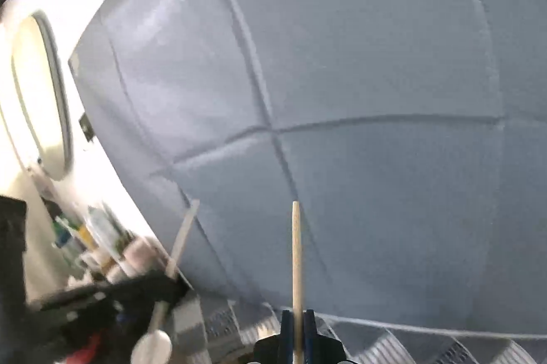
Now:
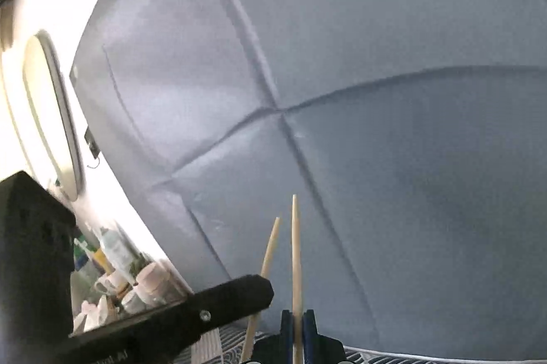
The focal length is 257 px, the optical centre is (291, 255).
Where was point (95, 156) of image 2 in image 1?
[89, 140]
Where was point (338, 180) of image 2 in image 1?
[316, 187]
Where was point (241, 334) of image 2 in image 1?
[220, 303]
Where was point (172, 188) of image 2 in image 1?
[170, 178]
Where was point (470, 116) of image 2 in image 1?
[422, 151]
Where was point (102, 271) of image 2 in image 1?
[84, 247]
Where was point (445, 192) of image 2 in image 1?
[397, 203]
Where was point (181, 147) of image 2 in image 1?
[182, 144]
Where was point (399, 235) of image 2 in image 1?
[360, 231]
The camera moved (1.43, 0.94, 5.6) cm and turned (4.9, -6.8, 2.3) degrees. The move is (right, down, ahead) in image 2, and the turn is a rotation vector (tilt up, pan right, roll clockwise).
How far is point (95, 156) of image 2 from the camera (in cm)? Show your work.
In image 1: (89, 140)
Lens distortion: too large to triangulate
Depth ≈ 36.8 cm
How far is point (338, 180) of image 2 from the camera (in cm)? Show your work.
In image 1: (316, 187)
Lens distortion: small
With the camera's turn undone = (316, 187) rotated by (-4.9, 6.8, -2.3) degrees = (344, 208)
Shift in y = 208 - 180 = 28 px
Pixels from centre = 208 - 255 = -47 px
Depth = (focal length · move down - pixels from centre · move ahead) / shift = (257 · 0.94 - (-47) · 5.6) / 28 = (241.58 - (-263.2)) / 28 = 504.78 / 28 = 18.0 cm
